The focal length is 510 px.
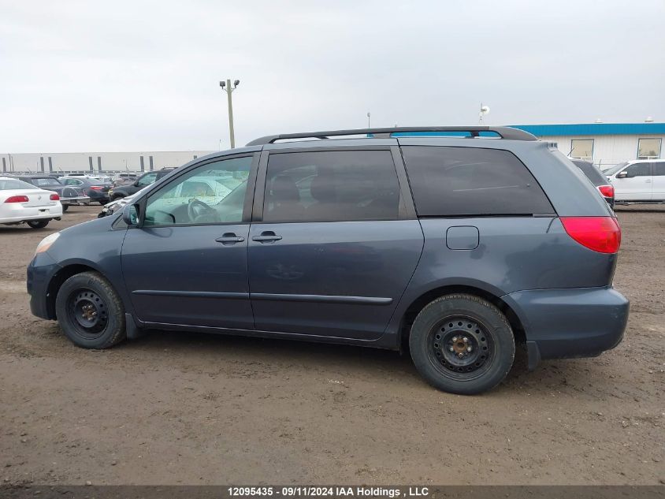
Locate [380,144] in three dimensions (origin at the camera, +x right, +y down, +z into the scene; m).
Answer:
(0.36, -0.79, 3.84)

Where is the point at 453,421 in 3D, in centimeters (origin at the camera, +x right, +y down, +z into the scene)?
(77, 109, 324)

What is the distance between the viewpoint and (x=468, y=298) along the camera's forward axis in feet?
11.4

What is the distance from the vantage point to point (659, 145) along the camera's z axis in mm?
28452

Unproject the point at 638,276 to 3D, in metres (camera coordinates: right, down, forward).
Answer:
(4.45, 0.39, 7.43)

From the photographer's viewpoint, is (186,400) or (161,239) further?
(161,239)

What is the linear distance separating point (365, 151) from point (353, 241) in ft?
2.32

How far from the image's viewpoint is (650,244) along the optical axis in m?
10.5

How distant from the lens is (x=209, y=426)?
3.18m

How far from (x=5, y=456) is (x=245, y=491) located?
1.43 meters

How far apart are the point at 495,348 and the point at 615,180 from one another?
55.2 ft

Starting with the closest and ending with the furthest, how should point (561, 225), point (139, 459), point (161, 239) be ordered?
point (139, 459) < point (561, 225) < point (161, 239)

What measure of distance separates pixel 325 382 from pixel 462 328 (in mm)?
1096

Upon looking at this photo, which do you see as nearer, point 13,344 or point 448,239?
point 448,239

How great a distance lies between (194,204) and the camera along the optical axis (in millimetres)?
4358

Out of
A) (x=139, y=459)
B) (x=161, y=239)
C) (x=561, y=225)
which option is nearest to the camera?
(x=139, y=459)

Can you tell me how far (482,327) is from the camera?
138 inches

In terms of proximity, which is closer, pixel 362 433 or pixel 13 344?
pixel 362 433

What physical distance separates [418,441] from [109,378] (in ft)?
7.88

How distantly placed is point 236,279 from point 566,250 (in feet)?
7.76

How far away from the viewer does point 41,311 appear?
4.63m

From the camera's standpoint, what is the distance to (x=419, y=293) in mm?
3565

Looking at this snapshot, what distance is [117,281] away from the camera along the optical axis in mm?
4338
